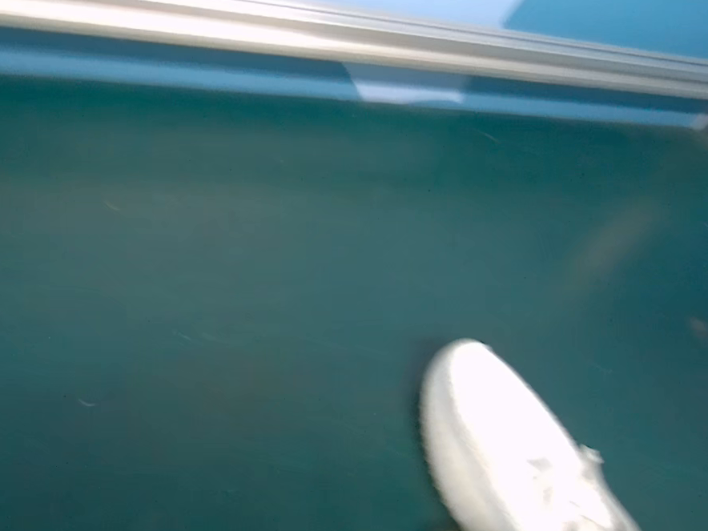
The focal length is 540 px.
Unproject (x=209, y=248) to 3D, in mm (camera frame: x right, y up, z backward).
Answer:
(-100, 9, -356)

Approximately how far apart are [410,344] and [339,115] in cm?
23.3

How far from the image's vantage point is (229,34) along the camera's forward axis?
389 millimetres

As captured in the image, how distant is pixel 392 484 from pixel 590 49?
0.452m

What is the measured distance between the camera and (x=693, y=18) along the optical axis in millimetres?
653

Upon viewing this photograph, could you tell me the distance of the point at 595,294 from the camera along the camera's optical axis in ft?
1.550

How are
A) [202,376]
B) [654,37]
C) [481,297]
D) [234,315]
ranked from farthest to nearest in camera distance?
1. [654,37]
2. [481,297]
3. [234,315]
4. [202,376]

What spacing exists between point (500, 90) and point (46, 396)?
53.5 cm

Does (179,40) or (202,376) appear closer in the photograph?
(202,376)

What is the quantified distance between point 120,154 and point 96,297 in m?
0.122

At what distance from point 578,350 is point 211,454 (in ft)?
0.937

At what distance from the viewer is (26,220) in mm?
317

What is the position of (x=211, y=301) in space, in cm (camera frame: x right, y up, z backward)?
(-9.1, -2.3, -33.0)

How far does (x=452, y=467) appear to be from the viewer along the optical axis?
11.82 inches

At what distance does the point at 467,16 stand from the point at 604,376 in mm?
331

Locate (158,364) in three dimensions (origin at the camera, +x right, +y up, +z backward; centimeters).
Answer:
(-11.2, -5.3, -29.1)

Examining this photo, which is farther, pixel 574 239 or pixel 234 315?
pixel 574 239

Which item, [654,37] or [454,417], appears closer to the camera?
[454,417]

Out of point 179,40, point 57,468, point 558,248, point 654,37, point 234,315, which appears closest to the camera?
point 57,468

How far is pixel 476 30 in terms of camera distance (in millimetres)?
496

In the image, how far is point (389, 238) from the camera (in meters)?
0.426

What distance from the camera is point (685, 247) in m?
0.573

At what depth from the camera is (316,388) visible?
31.9 centimetres
